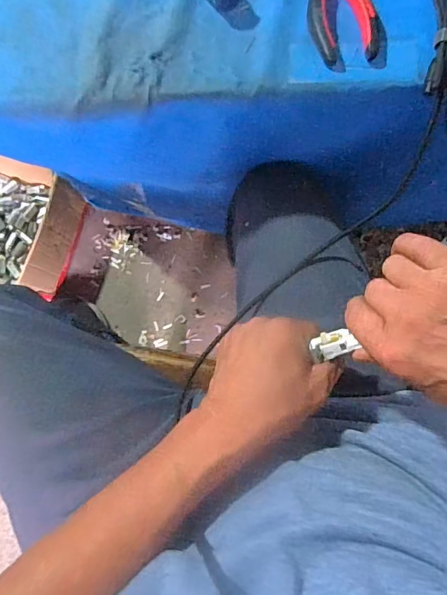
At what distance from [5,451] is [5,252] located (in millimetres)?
660

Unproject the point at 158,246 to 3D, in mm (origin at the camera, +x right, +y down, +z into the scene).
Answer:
(-146, -121, 1029)

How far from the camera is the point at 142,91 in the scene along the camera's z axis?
1.277ft

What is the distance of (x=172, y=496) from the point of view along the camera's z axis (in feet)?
0.98

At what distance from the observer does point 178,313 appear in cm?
100.5

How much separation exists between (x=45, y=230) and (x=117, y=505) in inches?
26.97

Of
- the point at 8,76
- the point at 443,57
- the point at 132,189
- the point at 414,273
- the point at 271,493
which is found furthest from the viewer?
the point at 132,189

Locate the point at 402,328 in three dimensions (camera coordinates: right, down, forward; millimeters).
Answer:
(110, 18, 275)

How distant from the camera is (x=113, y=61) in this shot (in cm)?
39.3

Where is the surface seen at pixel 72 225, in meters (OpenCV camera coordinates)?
(-0.313, -0.153, 0.941)

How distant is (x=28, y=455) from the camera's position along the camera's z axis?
0.44 m

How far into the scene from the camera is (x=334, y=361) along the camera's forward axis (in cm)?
34.3

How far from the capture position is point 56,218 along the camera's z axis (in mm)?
893

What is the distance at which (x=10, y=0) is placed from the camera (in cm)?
41.6

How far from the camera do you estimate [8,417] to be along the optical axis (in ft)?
1.52

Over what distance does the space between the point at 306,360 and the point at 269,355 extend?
0.03 m

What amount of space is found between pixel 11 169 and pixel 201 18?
2.665 ft

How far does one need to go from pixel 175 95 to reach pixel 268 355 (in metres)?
0.24

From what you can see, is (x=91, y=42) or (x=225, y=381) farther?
(x=91, y=42)

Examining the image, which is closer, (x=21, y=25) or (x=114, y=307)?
(x=21, y=25)

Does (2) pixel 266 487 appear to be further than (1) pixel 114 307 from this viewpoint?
No

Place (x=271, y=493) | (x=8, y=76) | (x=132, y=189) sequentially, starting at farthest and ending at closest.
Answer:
(x=132, y=189), (x=8, y=76), (x=271, y=493)
